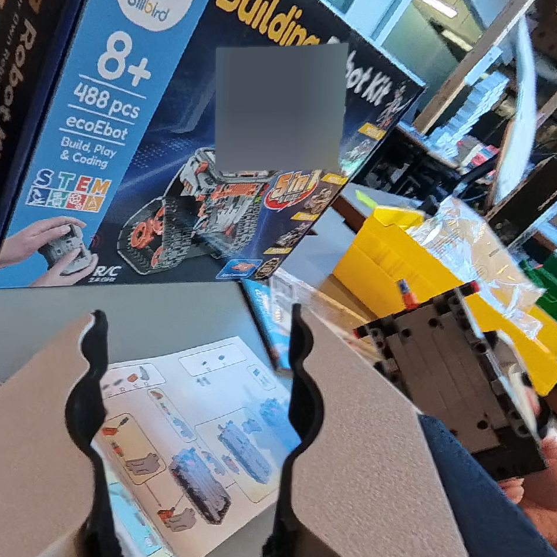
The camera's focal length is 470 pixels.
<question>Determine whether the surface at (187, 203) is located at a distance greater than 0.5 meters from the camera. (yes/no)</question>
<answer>no</answer>
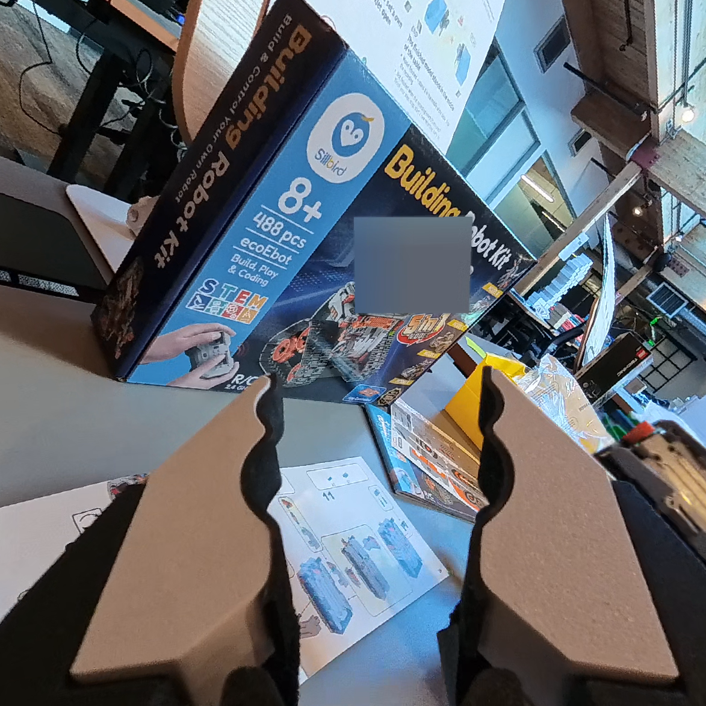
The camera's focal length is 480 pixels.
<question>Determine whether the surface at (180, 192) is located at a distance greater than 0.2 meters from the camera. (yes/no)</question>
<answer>yes</answer>
